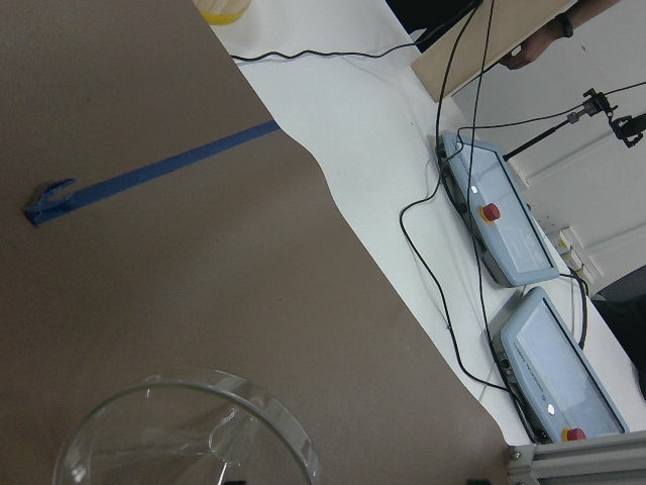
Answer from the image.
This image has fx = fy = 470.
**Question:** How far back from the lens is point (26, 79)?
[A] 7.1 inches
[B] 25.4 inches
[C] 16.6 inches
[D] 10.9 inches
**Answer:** D

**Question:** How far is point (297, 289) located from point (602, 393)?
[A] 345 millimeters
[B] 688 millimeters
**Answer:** B

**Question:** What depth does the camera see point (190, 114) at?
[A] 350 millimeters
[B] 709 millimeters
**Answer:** A

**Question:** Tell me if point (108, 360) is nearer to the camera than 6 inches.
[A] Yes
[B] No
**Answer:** B

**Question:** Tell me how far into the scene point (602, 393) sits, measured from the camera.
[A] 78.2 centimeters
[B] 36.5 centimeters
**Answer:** A

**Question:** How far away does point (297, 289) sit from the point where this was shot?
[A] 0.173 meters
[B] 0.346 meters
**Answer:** B

